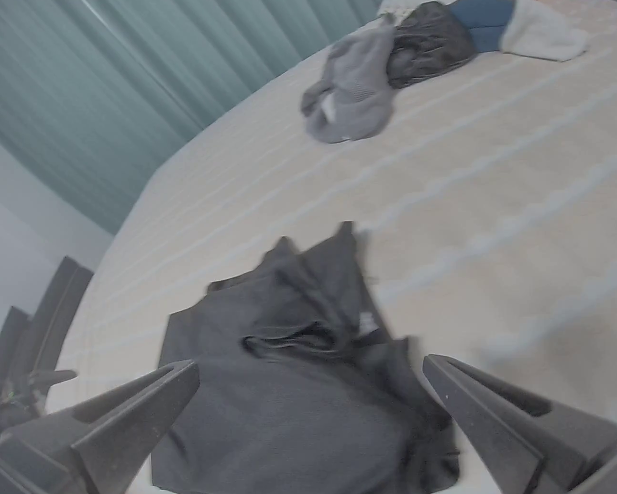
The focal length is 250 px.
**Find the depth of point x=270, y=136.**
55.0 cm.

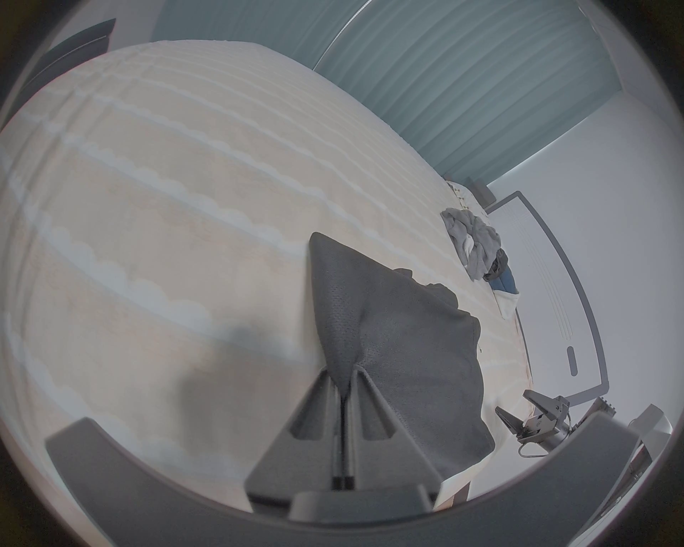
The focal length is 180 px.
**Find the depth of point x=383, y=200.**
28.8 cm.

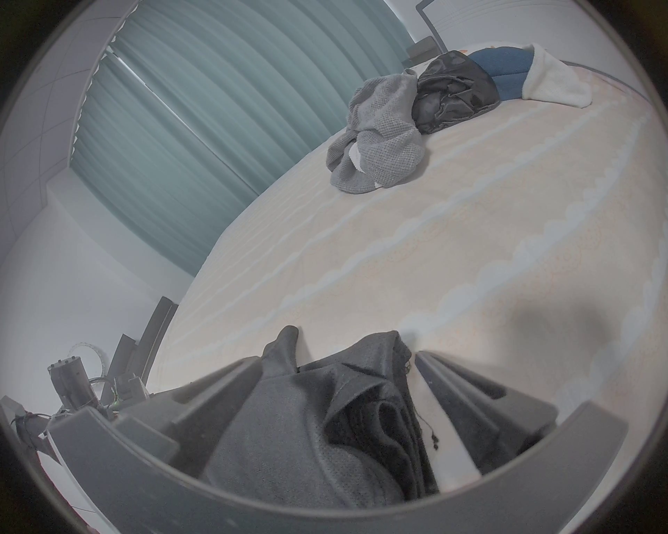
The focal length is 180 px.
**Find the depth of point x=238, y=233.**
68.2 cm.

